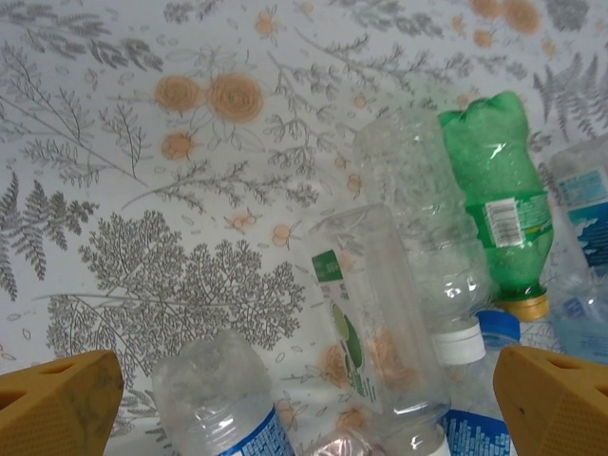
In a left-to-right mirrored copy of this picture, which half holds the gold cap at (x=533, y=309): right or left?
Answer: left
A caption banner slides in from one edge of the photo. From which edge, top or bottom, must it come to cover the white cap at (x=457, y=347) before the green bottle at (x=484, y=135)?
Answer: bottom
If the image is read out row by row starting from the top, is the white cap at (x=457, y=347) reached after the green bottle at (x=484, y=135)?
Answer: yes
